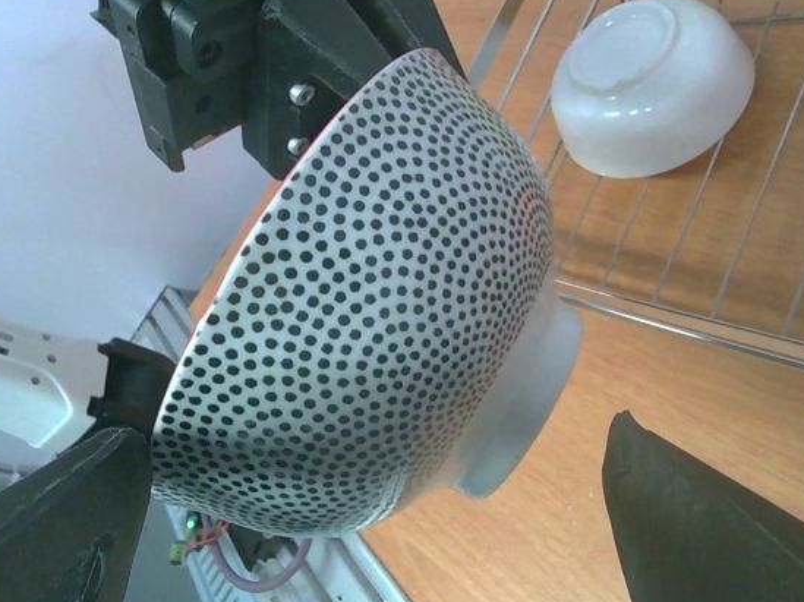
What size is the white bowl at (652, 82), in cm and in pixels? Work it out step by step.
Physical span ≈ 9.9 cm
Edges: (612, 8), (688, 160)
Span in the image = sqrt((688 - 612)^2 + (160 - 8)^2) = 170 px
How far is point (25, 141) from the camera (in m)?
0.606
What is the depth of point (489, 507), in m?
0.332
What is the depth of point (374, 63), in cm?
14.6
